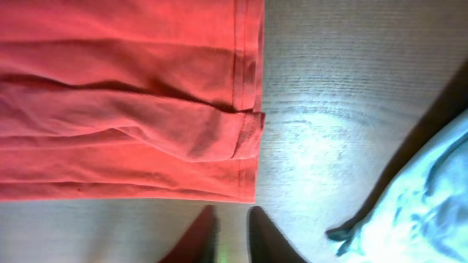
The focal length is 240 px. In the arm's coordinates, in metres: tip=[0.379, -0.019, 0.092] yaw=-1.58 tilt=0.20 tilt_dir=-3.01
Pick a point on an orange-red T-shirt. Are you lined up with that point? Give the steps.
Orange-red T-shirt: pixel (132, 116)
Where the gripper would land: (229, 115)
Offset right in the picture: about -0.062 m
Offset up in the picture: about 0.001 m
Picture right, in the arm's axes = (cos(yaw), sin(yaw)) = (cos(-1.58), sin(-1.58)) = (-0.009, -1.000)
Picture up, in the arm's axes = (-sin(yaw), cos(yaw)) = (1.000, -0.009)
Move = offset right * picture right + offset up * picture up = -0.062 * (-0.009, -1.000) + 0.001 * (1.000, -0.009) = (0.002, 0.062) m
Goal = tip + move = (0.379, -0.019) + (0.002, 0.062) = (0.381, 0.043) m
Length of the move = sqrt(0.002^2 + 0.062^2) = 0.062 m
Lined up (within 0.02 m)? 0.062 >= 0.02, so no
